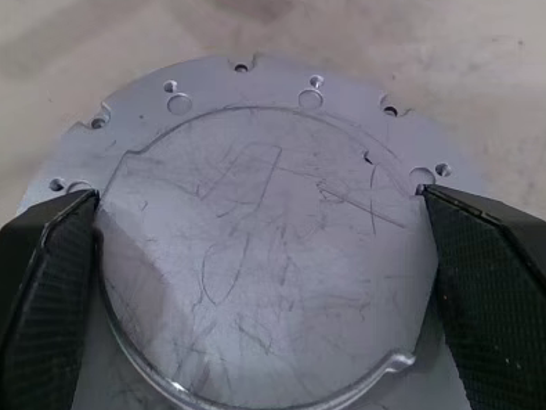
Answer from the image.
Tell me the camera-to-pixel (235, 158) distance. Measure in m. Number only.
0.104
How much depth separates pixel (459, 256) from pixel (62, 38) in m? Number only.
0.058
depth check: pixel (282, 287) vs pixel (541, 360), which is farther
pixel (282, 287)
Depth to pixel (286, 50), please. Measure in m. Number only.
0.158
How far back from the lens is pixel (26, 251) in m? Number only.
0.070
